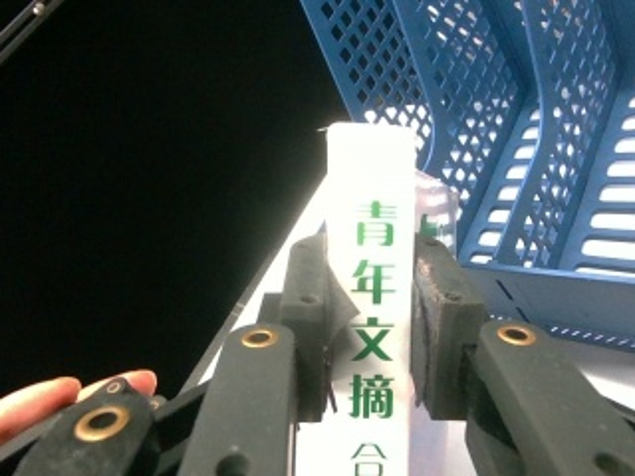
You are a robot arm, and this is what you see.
What's the depth to the surface at (x=205, y=276)?
=> 136.6 cm
depth from camera for the surface at (x=590, y=98)
=> 32.8 cm
distance from camera to the surface at (x=441, y=369)?
=> 8.3 cm
For this image, determine the depth of the surface at (x=6, y=385).
=> 105.4 cm
Distance of the surface at (x=221, y=240) from the lens?
=> 138.3 cm
Let me know the depth of the surface at (x=235, y=34).
=> 130.7 cm
how far away is the surface at (x=50, y=173) from the camera in this shot
=> 104.3 cm
